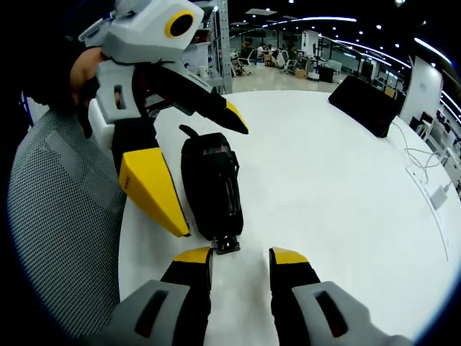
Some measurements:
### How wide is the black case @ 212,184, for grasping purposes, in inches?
Approximately 1.8 inches.

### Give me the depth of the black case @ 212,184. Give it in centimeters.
Roughly 11.9 centimeters from the viewpoint.

